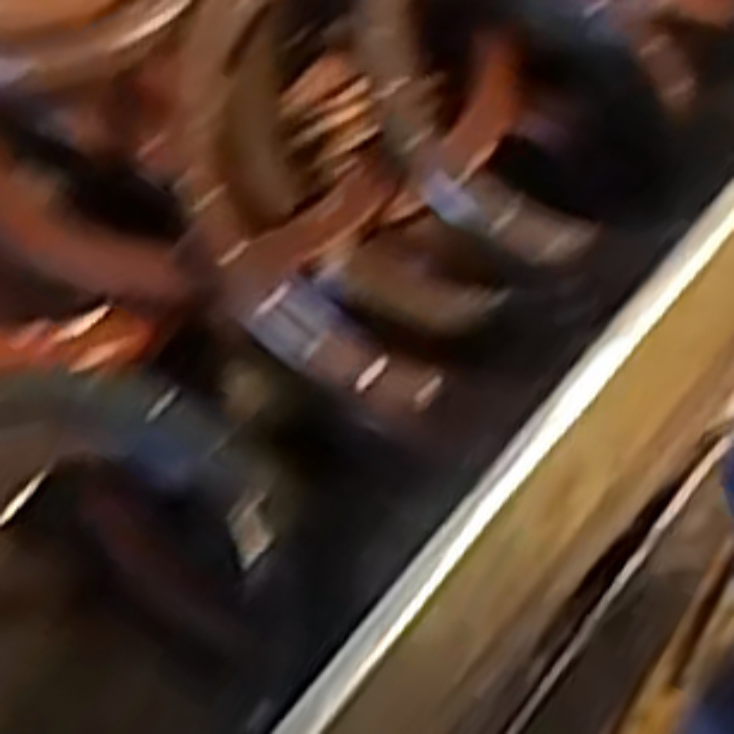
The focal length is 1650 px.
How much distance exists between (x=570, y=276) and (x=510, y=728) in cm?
20.4

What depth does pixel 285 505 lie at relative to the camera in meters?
0.484

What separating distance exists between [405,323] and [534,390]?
0.046 metres

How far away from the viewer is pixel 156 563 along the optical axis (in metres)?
0.505

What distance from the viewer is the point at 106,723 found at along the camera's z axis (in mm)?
522

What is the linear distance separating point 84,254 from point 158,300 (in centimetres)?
2.9

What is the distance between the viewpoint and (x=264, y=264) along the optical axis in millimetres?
493

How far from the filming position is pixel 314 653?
18.42 inches

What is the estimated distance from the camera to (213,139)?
516 millimetres

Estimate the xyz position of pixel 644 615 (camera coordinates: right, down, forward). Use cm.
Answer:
(10.9, 9.7, 64.7)

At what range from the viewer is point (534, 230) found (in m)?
0.514

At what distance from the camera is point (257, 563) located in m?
0.472

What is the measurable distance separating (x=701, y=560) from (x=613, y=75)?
0.196 meters

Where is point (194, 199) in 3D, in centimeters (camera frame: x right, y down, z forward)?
(-5.2, -5.1, 50.0)

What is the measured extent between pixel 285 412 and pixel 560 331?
96 millimetres

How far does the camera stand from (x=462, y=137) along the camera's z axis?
0.593 meters

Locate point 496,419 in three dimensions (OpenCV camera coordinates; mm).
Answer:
(41, 16, 519)
